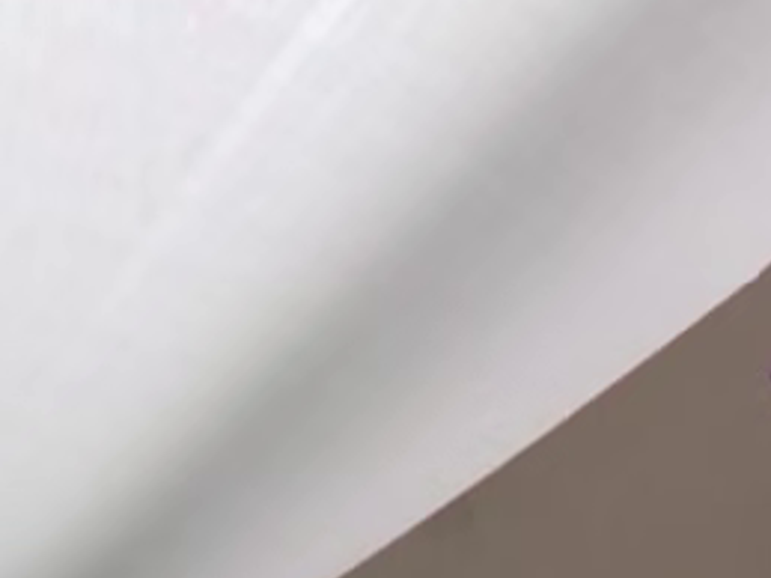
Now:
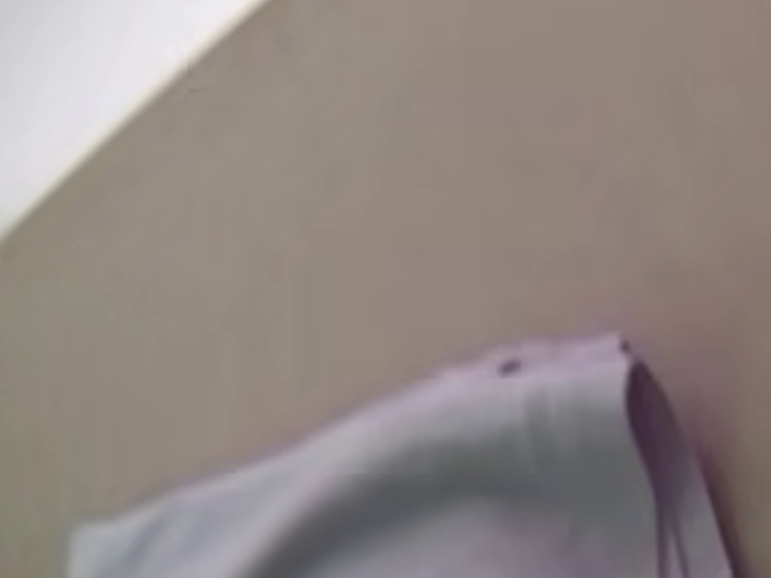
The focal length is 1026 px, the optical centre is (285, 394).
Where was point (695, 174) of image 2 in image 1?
out of view
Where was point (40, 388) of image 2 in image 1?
out of view
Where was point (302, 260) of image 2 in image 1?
out of view
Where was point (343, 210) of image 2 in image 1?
out of view
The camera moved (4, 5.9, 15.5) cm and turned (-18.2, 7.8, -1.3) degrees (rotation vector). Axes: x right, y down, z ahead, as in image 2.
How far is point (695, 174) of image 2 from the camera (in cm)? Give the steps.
In image 1: out of view, so can't triangulate
Depth: about 28.4 cm
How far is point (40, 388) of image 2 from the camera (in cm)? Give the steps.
In image 1: out of view, so can't triangulate
Depth: about 59.5 cm
